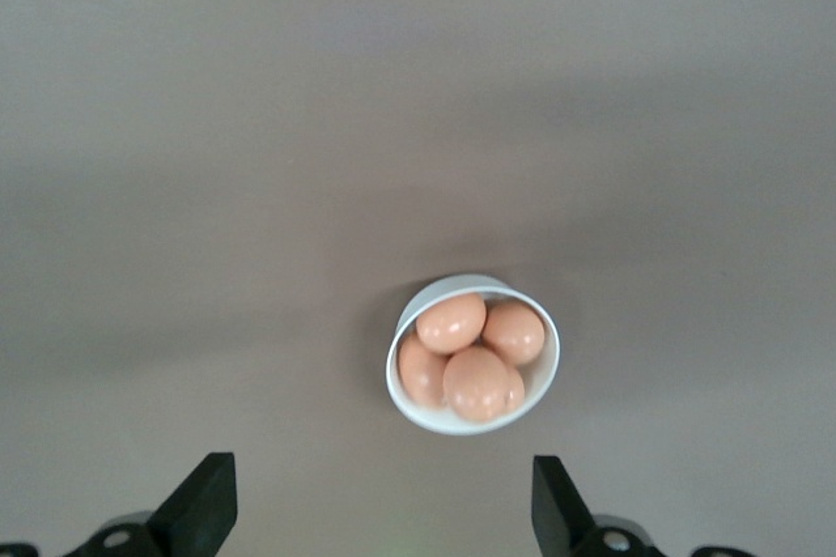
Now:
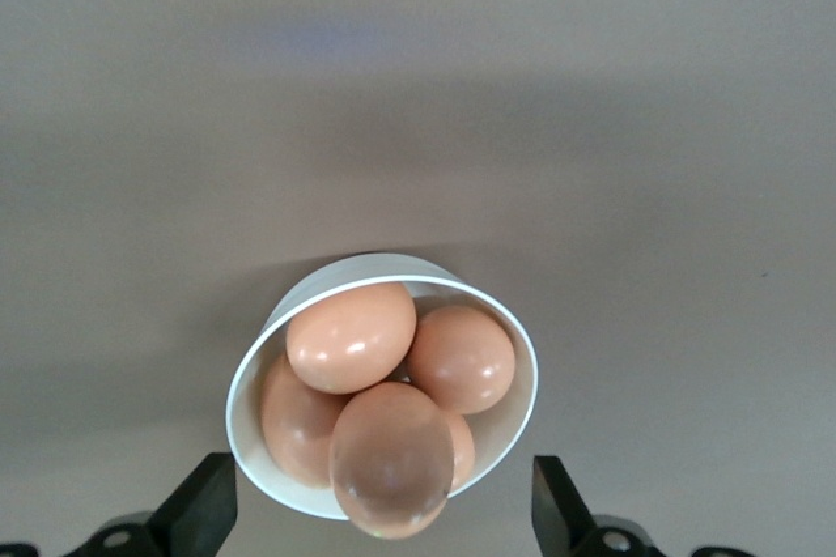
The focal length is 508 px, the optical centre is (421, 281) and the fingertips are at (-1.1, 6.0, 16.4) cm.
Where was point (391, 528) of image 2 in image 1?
[479, 424]
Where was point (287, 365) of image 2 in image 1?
[415, 340]
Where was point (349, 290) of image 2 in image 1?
[449, 297]
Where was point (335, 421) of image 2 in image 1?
[443, 371]
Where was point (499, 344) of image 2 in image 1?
[534, 324]
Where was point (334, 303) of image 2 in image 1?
[441, 305]
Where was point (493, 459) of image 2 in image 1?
[535, 396]
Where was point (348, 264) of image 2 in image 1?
[445, 282]
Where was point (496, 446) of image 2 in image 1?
[537, 388]
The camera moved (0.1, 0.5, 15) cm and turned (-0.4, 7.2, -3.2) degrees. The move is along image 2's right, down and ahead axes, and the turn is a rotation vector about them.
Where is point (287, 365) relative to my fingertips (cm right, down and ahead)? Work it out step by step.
In image 1: (415, 340)
Lens distortion: small
Without the rotation = (415, 340) rotated by (0.4, -7.2, 3.2) degrees = (348, 335)
Disparity in x = 348 - 287 = 61 px
Pixels from centre = 348 - 421 = -73 px
Depth = (focal length * move right - pixels from centre * move ahead) / disparity = (508 * 0.1 - (-73) * 15) / 61 = (50.8 - (-1095)) / 61 = 1145.8 / 61 = 18.8 cm
Right of the camera = (x - centre x) * depth / focal length = (287 - 421) * 18.8 / 508 = -5.0 cm
Down from the camera = (y - centre y) * depth / focal length = (365 - 281) * 18.8 / 508 = 3.1 cm
Offset = (right, down, depth) - fingertips = (-5.0, 3.1, 18.8) - (-1.1, 6.0, 16.4) = (-3.9, -2.9, 2.4) cm
Between the fingers? no
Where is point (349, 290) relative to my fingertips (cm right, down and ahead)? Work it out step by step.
In image 1: (449, 297)
Lens distortion: small
Without the rotation = (449, 297) rotated by (0.4, -7.2, 3.2) degrees = (384, 293)
Disparity in x = 384 - 349 = 35 px
Pixels from centre = 384 - 421 = -37 px
Depth = (focal length * move right - pixels from centre * move ahead) / disparity = (508 * 0.1 - (-37) * 15) / 35 = (50.8 - (-555)) / 35 = 605.8 / 35 = 17.3 cm
Right of the camera = (x - centre x) * depth / focal length = (349 - 421) * 17.3 / 508 = -2.5 cm
Down from the camera = (y - centre y) * depth / focal length = (290 - 281) * 17.3 / 508 = 0.3 cm
Offset = (right, down, depth) - fingertips = (-2.5, 0.3, 17.3) - (-1.1, 6.0, 16.4) = (-1.4, -5.7, 0.9) cm
Between the fingers? no
